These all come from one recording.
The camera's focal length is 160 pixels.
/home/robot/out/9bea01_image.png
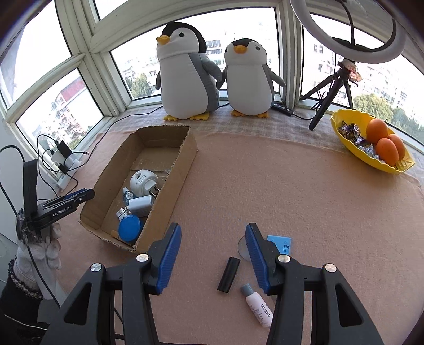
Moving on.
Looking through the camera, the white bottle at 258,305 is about 160 mm away.
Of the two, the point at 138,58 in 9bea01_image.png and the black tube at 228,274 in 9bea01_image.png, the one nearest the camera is the black tube at 228,274 in 9bea01_image.png.
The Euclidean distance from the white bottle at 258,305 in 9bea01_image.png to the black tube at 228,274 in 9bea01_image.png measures 61 mm.
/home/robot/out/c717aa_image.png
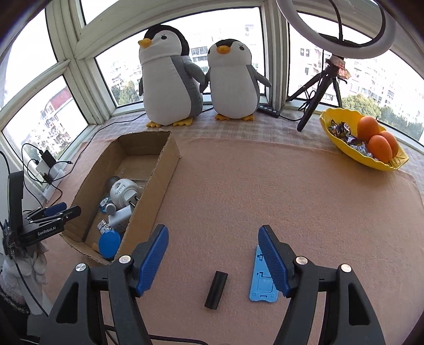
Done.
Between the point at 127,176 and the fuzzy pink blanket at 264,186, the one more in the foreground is the fuzzy pink blanket at 264,186.
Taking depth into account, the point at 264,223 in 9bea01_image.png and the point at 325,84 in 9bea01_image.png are 378 mm apart.
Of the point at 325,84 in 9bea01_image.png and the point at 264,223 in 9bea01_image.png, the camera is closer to the point at 264,223 in 9bea01_image.png.
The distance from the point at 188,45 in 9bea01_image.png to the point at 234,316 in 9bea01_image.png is 543 mm.
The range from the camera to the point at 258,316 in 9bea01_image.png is 152 mm.
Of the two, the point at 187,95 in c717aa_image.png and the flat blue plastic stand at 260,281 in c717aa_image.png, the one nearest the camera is the flat blue plastic stand at 260,281 in c717aa_image.png.
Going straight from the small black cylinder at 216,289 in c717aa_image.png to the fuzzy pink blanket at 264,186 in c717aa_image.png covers 180 mm.
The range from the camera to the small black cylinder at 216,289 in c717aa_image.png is 171 mm.
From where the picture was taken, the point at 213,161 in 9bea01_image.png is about 334 mm away.
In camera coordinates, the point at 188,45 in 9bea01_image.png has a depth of 292 mm.
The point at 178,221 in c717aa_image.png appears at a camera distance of 251 mm.
